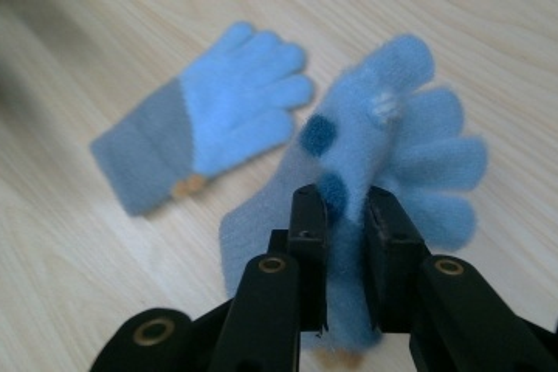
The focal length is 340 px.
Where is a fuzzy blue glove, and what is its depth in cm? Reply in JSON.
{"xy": [214, 118], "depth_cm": 19.4}
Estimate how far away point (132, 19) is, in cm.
23.2
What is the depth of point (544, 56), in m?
0.20
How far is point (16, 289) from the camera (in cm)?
19.0
